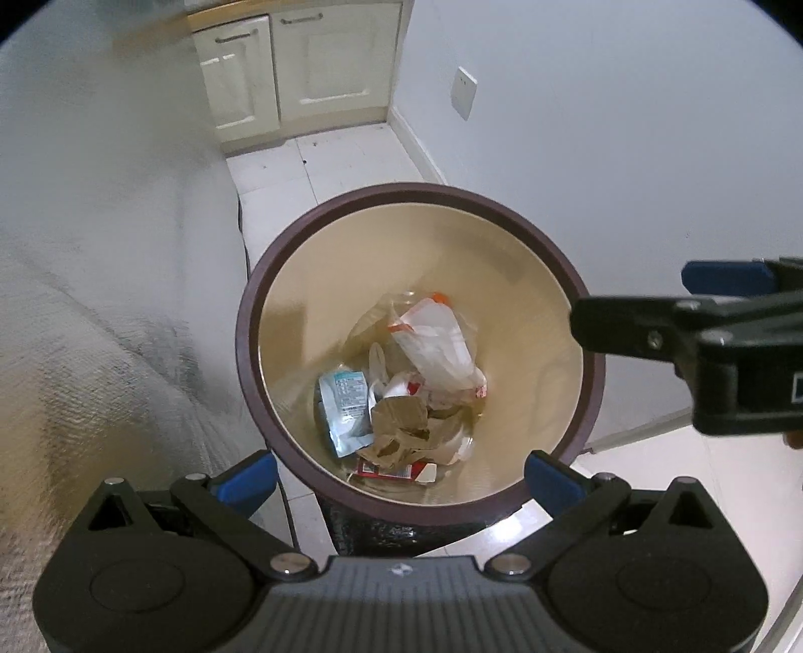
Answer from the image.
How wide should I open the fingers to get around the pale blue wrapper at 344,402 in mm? 53 mm
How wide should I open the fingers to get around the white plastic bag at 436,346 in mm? 60 mm
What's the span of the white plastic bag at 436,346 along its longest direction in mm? 121 mm
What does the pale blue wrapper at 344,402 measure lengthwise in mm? 90 mm
